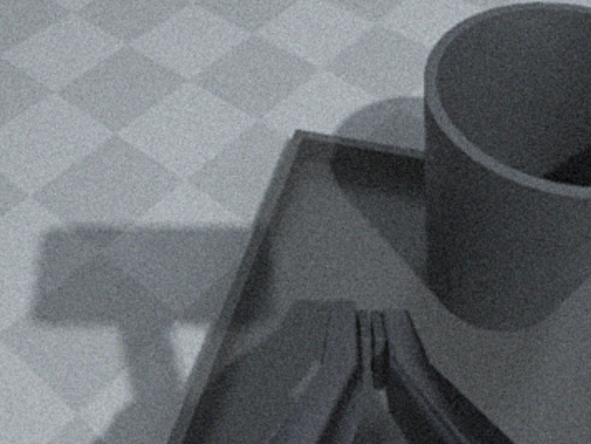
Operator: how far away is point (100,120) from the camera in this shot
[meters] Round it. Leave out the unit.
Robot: 0.26
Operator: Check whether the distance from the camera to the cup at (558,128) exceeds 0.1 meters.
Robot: yes
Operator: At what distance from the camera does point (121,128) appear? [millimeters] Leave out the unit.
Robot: 261
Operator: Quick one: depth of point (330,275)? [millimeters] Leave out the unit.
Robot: 205
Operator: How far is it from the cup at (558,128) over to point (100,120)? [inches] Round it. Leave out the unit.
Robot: 7
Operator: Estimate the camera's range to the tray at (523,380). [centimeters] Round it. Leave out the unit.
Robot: 18
